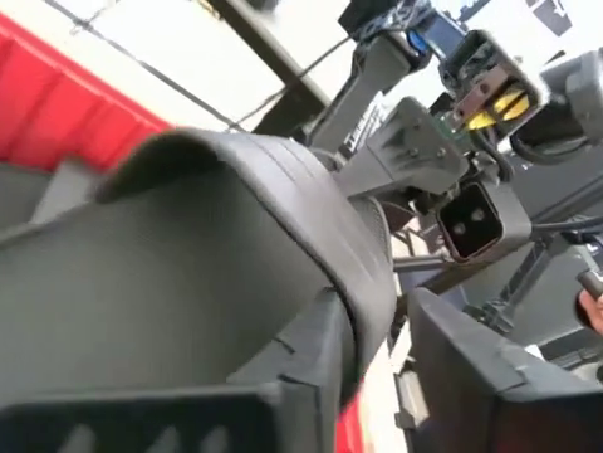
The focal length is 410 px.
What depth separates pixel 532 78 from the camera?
0.677 feet

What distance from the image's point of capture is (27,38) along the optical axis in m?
0.303

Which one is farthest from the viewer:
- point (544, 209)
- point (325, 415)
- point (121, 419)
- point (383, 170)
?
point (544, 209)

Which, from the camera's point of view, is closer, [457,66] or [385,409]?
[457,66]

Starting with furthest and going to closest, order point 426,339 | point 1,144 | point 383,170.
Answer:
1. point 1,144
2. point 383,170
3. point 426,339

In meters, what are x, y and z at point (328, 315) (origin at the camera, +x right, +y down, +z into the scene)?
(0.006, 0.019, 0.086)

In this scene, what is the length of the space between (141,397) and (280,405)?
0.040 ft

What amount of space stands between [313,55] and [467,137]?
0.812 m

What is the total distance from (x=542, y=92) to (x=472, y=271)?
1.850 feet

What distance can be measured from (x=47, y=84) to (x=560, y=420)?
0.382 meters

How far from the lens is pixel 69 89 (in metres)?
0.329

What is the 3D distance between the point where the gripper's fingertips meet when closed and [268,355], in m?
0.047

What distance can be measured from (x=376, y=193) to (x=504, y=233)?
101 mm

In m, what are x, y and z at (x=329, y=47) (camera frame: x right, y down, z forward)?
(0.079, -0.486, 1.103)

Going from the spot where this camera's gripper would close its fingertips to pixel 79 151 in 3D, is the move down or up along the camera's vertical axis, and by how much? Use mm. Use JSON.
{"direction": "up", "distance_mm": 84}

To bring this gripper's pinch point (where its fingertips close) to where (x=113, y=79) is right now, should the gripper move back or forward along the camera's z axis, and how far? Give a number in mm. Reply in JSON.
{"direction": "forward", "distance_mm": 232}

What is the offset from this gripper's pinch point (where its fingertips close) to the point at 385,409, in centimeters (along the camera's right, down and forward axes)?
(12.3, 29.3, 57.3)

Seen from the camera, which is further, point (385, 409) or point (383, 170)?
point (385, 409)

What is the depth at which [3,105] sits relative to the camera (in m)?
0.334

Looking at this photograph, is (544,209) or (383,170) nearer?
(383,170)

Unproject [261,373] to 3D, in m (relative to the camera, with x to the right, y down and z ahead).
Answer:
(-0.006, 0.023, 0.063)

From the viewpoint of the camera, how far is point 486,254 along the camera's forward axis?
273mm

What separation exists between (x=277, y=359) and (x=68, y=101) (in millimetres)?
343

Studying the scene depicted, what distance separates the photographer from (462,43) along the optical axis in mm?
225

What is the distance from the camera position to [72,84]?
1.070ft

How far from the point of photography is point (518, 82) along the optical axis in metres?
0.212

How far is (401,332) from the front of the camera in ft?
2.580
